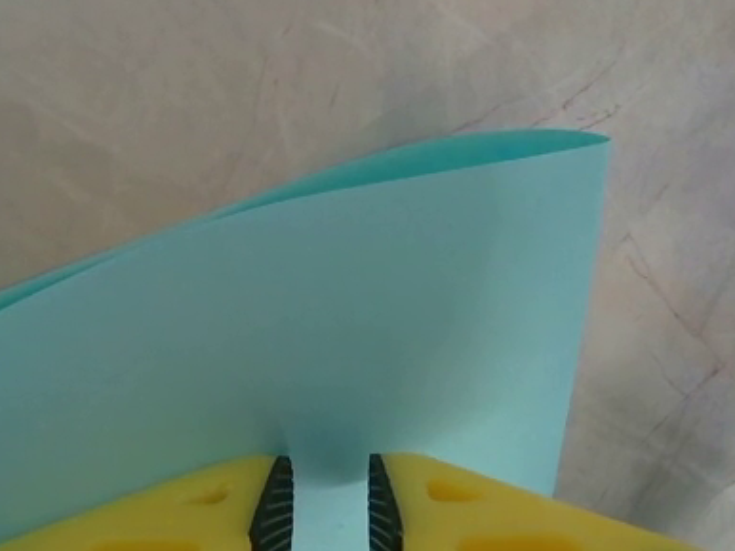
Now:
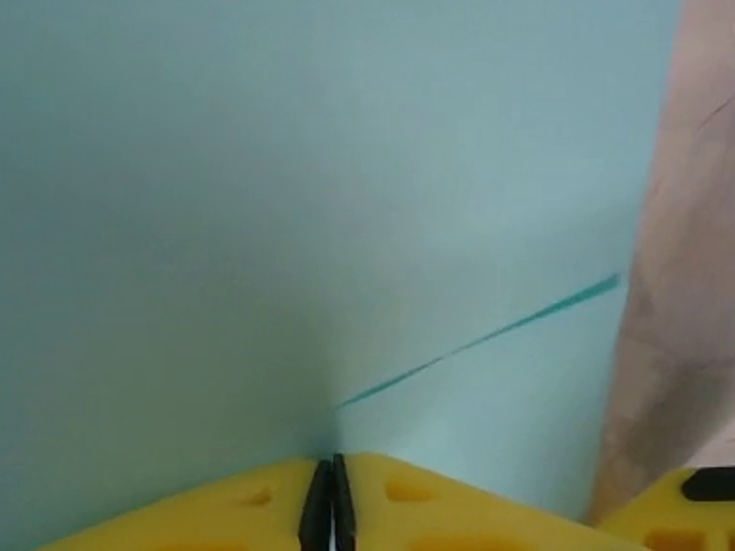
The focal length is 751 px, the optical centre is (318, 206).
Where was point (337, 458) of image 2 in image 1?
on the gripper
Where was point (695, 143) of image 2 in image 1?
[637, 455]
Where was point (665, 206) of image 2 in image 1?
[611, 502]
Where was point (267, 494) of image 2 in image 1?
on the gripper
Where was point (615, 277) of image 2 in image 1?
out of view
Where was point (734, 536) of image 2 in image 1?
out of view
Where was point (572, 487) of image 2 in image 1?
out of view
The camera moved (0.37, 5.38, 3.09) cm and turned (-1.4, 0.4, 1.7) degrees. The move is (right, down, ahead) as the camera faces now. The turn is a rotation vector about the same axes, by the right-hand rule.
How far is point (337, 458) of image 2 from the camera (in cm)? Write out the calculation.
In image 1: it moves with the camera, so can't triangulate
Estimated depth ≈ 9.0 cm
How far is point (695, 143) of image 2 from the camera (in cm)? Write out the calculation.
In image 1: (637, 455)
Lens distortion: small
Corrected for the turn = (637, 455) rotated by (1.4, -0.4, -1.7) degrees = (635, 425)
Parallax in y = 425 - 143 = 282 px
Pixels from centre = 425 - 206 = 219 px
Depth = (focal length * move down - pixels from centre * move ahead) / parallax = (751 * 5.38 - 219 * 3.09) / 282 = (4040.38 - 676.71) / 282 = 3363.67 / 282 = 11.9 cm
